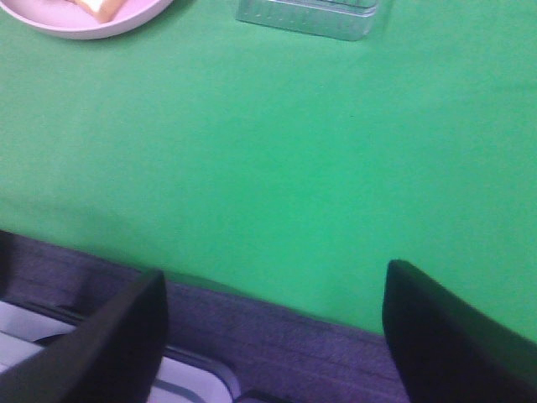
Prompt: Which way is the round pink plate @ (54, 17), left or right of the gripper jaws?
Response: Left

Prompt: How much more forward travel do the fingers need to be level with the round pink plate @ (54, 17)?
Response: Approx. 32.1 centimeters

